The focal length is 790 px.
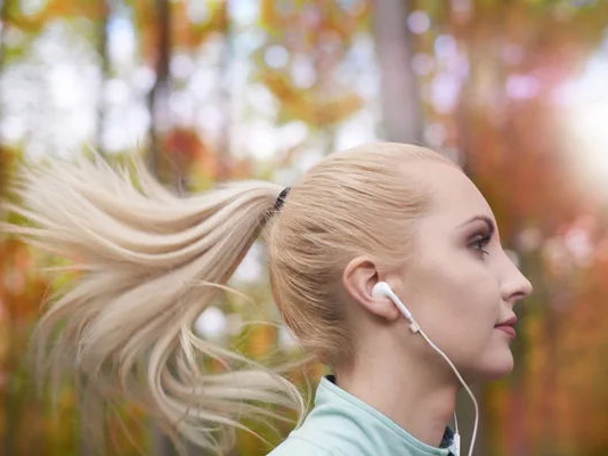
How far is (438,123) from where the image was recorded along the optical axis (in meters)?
5.06

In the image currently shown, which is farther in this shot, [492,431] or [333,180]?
[492,431]

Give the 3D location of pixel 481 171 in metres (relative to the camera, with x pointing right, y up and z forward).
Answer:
(1.12, 0.35, 4.94)

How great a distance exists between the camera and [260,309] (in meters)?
1.47

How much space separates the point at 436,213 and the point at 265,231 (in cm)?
36

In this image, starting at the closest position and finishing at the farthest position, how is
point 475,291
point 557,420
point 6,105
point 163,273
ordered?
point 475,291 < point 163,273 < point 557,420 < point 6,105

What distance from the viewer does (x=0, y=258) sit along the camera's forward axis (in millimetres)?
5859

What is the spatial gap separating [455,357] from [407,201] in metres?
0.25

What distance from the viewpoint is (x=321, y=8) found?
567cm

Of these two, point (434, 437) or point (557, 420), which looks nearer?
point (434, 437)

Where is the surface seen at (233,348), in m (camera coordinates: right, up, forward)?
(-0.14, -0.23, 1.54)

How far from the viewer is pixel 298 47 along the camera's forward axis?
220 inches

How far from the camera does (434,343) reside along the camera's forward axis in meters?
1.16

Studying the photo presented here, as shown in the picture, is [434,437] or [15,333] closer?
[434,437]

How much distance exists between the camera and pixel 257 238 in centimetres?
151

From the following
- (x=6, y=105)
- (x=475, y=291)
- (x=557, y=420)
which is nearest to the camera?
(x=475, y=291)

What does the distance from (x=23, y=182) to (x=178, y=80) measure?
4155 mm

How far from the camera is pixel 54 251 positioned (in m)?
1.53

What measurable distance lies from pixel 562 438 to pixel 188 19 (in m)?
3.79

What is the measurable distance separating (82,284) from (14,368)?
16.7 ft

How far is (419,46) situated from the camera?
5.22 metres

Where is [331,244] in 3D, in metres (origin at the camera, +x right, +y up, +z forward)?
(0.04, -0.03, 1.23)

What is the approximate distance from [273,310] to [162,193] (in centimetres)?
273
